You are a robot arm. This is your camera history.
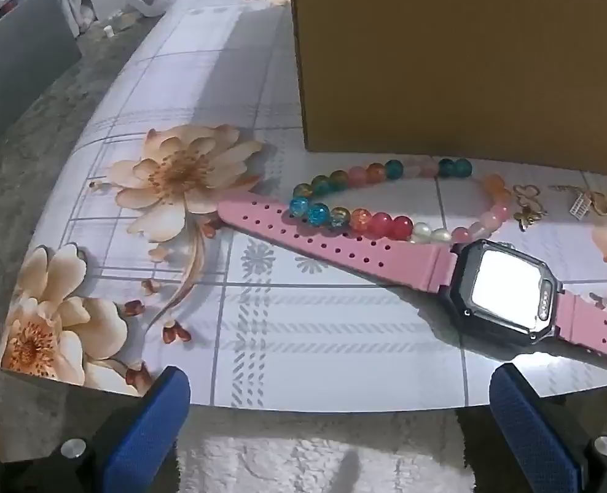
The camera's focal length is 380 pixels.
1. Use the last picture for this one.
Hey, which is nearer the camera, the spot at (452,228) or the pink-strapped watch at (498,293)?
The pink-strapped watch at (498,293)
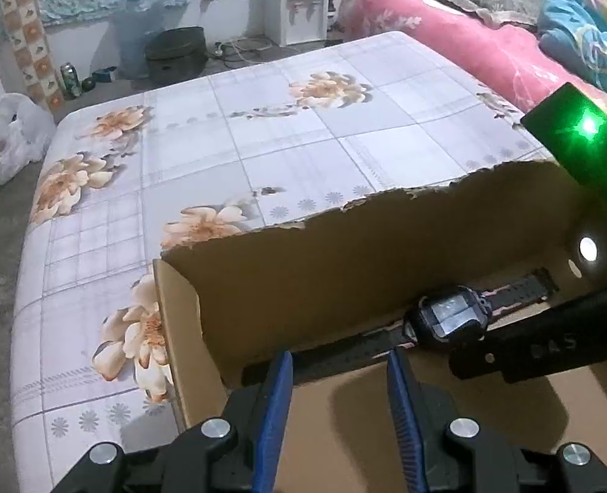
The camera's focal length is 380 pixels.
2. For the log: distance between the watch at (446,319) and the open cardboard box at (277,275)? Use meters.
About 0.115 metres
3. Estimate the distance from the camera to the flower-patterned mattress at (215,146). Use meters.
About 0.375 metres
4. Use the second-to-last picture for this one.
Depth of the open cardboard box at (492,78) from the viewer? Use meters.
About 0.141 metres
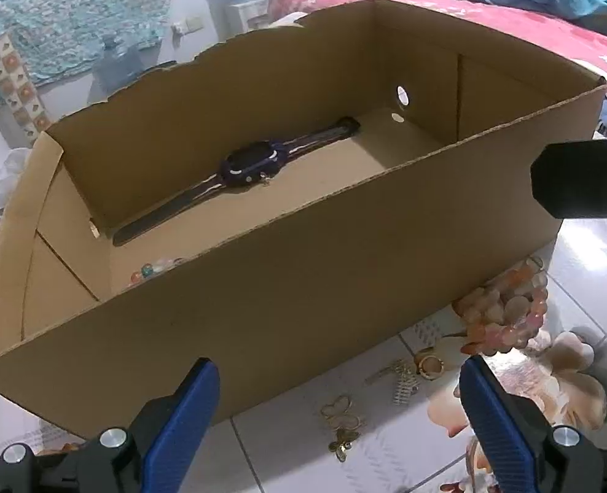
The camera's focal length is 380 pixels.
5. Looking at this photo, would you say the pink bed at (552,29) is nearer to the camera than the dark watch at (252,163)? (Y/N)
N
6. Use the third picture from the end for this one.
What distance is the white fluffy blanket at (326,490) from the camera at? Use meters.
About 0.133 metres
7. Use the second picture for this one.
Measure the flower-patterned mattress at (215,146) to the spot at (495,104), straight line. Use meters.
About 0.332 metres
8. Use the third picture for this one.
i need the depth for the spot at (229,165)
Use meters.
About 0.307 metres
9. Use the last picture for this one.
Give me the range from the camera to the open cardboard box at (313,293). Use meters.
About 0.133 metres
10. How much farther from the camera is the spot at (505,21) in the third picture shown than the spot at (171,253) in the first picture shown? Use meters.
0.266 metres
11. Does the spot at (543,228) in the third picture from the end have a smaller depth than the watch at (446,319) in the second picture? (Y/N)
Y
